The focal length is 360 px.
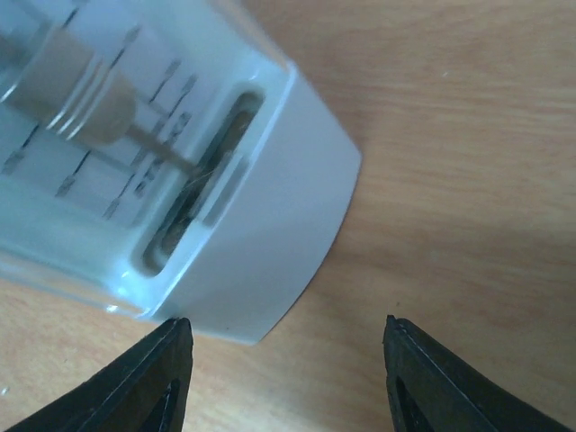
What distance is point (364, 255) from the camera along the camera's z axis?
13.9 cm

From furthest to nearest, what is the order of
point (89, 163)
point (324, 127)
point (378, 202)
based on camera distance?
1. point (378, 202)
2. point (324, 127)
3. point (89, 163)

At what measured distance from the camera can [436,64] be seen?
15.1cm

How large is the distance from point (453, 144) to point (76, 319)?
0.192 metres

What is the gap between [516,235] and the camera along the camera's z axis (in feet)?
0.405

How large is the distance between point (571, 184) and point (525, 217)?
0.019 meters

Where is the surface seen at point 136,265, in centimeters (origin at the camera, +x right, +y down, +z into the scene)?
(-3.8, 1.3, 9.0)

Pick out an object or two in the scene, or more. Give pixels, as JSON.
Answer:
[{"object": "clear plastic cover", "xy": [81, 171]}]

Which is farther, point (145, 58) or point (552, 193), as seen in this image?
point (552, 193)

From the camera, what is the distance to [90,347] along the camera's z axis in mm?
168

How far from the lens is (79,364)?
167 mm

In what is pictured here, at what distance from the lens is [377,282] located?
134 millimetres

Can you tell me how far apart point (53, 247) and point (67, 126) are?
0.093 feet

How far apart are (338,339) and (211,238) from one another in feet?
0.234

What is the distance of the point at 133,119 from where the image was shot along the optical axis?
70 millimetres

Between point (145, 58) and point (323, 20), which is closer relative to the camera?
point (145, 58)

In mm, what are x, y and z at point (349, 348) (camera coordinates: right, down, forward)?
(24, 50, 131)

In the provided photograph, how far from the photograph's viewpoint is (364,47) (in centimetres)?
16.5
